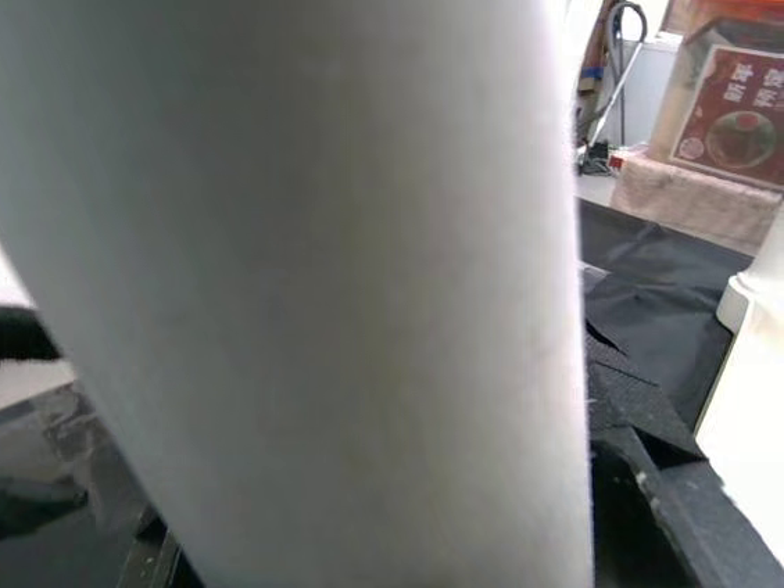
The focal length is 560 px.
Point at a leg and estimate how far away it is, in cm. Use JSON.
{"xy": [272, 241], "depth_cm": 4.5}
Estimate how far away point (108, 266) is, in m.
0.048
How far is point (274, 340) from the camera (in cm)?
4.9
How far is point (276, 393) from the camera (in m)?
0.051
